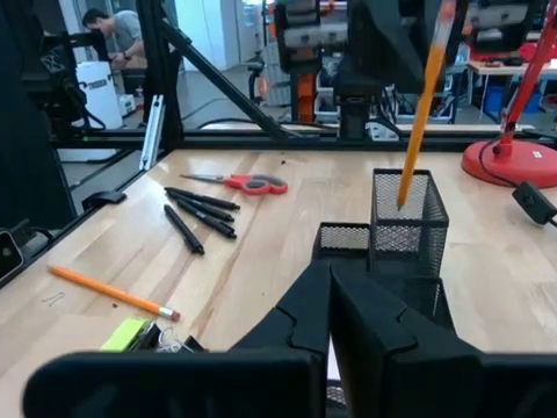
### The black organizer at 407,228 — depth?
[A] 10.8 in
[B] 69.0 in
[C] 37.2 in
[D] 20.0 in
[A]

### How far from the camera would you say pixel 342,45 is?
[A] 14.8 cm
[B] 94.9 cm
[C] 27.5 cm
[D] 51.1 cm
[C]

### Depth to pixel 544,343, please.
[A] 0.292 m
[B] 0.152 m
[A]

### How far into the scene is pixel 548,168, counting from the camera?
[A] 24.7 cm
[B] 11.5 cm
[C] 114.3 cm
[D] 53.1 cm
[D]

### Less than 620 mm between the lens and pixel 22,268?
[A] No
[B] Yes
[B]

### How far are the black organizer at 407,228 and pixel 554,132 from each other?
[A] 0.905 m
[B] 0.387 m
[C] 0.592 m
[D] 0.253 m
[C]

